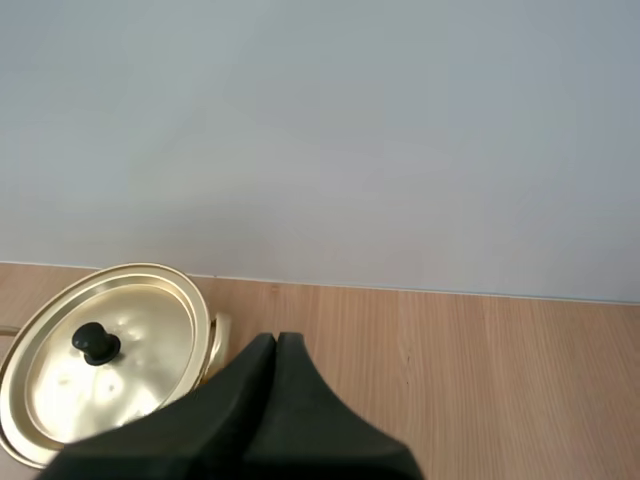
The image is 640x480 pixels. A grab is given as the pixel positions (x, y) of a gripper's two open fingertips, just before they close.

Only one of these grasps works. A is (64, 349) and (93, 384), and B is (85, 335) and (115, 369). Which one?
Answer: B

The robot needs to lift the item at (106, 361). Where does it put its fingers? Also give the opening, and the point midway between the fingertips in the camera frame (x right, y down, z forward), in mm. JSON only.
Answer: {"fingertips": [[73, 374], [124, 323]], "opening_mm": 50, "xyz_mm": [-177, 83, 306]}

